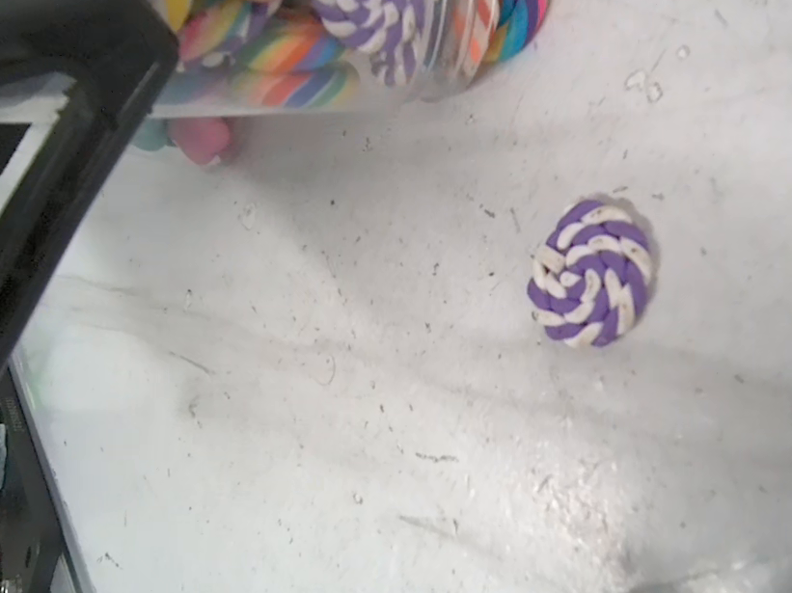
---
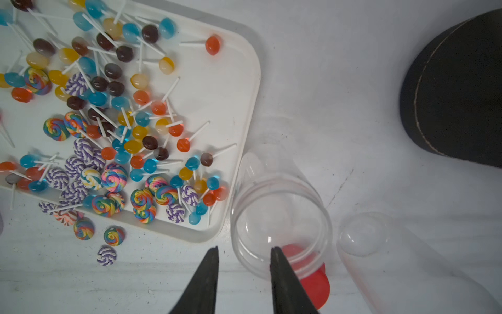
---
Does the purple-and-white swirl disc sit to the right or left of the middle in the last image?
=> left
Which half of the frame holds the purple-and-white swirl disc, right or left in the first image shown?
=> right
